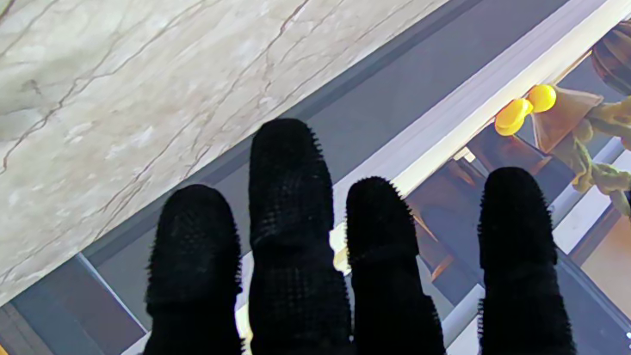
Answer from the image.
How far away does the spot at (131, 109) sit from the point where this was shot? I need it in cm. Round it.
That's 27 centimeters.

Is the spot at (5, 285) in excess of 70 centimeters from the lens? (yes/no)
no

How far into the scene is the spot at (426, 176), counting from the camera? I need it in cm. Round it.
About 44 centimeters.

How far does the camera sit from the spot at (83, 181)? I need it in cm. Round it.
Roughly 30 centimeters.

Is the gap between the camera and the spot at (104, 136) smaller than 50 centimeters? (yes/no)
yes

